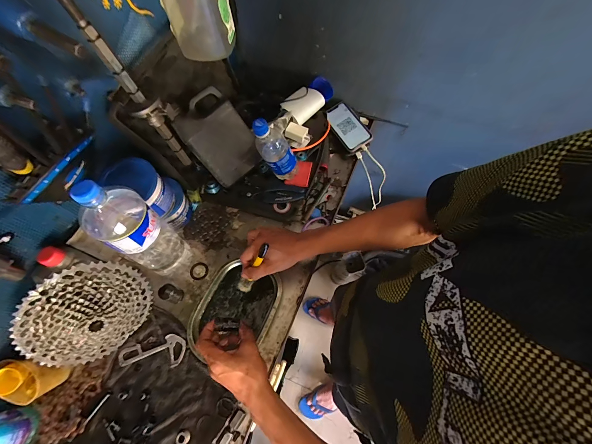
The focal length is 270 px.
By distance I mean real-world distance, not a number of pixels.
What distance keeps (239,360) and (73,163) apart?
39.1 cm

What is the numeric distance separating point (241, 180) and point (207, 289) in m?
0.270

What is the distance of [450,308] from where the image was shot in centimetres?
24.3

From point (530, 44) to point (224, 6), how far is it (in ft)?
2.134

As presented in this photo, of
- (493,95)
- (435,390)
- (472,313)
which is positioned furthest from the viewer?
(493,95)

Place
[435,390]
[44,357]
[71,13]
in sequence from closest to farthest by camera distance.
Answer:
[435,390], [71,13], [44,357]

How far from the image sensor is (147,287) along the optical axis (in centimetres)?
53.7

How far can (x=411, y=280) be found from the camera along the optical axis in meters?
0.303

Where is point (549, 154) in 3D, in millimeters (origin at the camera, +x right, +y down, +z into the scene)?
(205, -55, 215)

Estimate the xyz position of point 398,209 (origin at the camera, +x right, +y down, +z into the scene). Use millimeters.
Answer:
(178, -21, 461)

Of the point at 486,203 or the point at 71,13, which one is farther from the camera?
the point at 71,13

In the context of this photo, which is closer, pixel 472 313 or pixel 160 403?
pixel 472 313

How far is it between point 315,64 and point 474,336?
735 mm

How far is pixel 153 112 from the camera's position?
465mm

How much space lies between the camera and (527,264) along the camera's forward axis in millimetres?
200

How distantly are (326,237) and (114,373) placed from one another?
0.483 meters

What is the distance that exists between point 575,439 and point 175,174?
0.654m

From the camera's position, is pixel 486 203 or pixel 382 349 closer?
pixel 486 203

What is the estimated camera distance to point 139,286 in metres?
0.526

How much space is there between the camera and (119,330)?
0.509 m

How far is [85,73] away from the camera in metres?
0.381

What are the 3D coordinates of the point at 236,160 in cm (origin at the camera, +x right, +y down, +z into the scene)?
(-13.6, -14.2, 60.9)

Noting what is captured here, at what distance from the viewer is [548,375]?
0.167m
